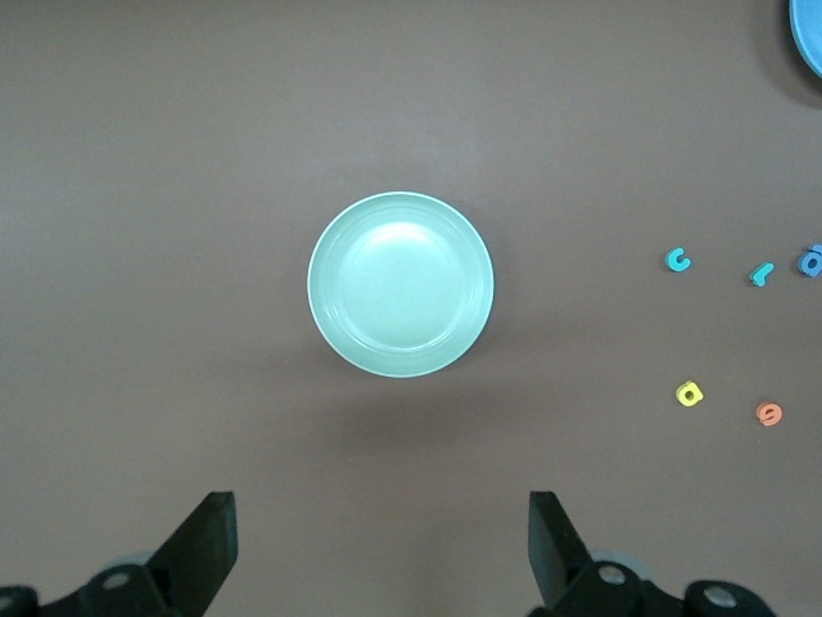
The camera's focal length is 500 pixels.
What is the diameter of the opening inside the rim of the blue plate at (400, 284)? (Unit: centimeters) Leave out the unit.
18.6

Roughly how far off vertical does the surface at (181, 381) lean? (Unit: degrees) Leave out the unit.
90

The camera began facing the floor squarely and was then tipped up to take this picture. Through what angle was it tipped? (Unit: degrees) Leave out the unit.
8

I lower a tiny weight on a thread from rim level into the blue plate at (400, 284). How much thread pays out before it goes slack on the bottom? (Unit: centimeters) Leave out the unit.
1.9

